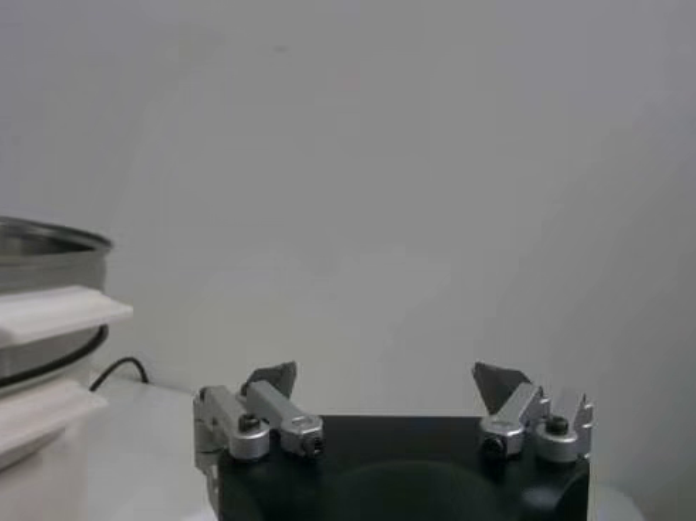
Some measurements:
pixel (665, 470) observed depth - 520 millimetres
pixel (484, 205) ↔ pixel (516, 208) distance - 37 millimetres
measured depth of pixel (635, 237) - 503 millimetres
